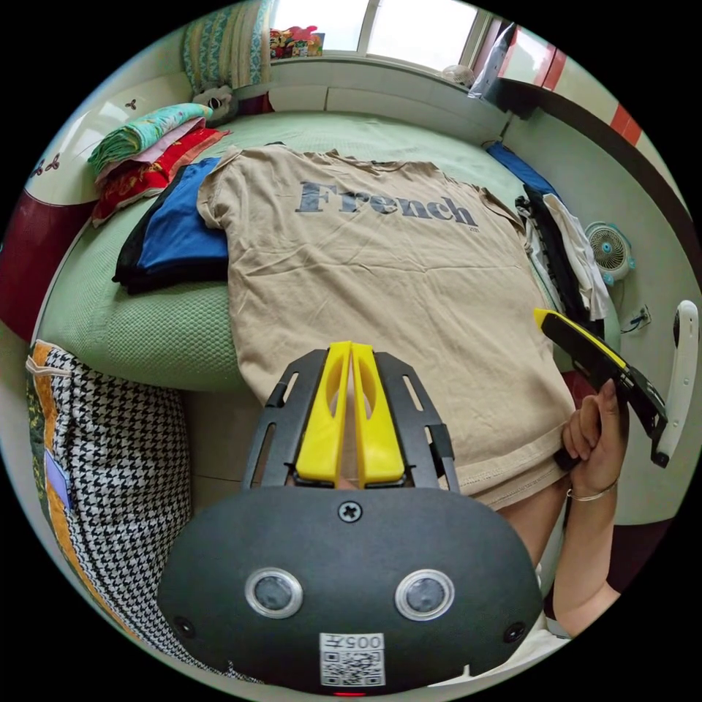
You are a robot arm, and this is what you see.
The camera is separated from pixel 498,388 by 20.7 cm.
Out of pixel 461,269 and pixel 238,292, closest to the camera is pixel 238,292.
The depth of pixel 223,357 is 19.8 cm.
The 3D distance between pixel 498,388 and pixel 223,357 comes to 31.6 cm.
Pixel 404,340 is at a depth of 21.4 cm.
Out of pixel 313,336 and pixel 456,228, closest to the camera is pixel 313,336.
